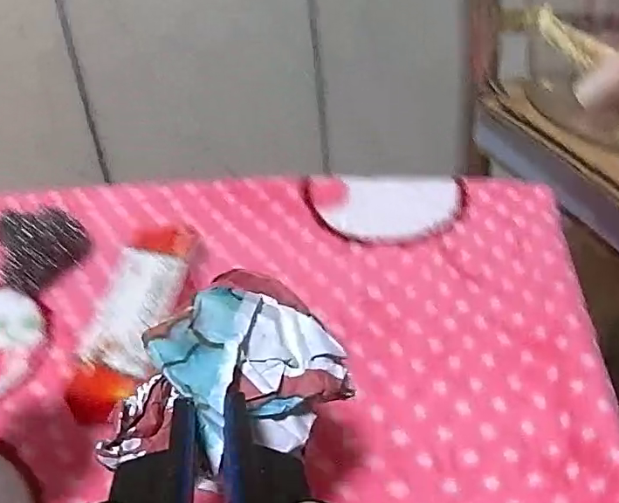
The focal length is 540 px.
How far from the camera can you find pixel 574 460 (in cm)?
20.8

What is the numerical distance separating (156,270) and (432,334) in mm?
158

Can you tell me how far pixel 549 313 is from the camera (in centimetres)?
28.0

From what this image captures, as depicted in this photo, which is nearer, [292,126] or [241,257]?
[241,257]

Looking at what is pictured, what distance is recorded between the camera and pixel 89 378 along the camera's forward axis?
235 millimetres

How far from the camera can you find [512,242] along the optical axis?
0.33m

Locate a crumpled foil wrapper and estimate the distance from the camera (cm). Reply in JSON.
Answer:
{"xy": [248, 345], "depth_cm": 13.7}

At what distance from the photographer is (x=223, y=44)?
2.675 feet

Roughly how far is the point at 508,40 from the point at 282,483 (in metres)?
0.47

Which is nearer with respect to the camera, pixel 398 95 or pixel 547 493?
pixel 547 493

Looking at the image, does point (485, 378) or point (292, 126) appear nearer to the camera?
point (485, 378)

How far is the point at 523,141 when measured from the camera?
0.42 metres

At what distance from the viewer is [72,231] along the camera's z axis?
0.33m

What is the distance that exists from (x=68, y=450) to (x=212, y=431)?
0.489 feet

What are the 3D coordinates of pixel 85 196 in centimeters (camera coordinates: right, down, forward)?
(-17.6, -4.6, 39.9)

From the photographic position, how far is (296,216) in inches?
14.43

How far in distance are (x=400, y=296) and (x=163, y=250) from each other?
0.465 feet

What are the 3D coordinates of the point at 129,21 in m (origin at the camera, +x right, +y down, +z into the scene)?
(-0.262, -0.359, 0.740)
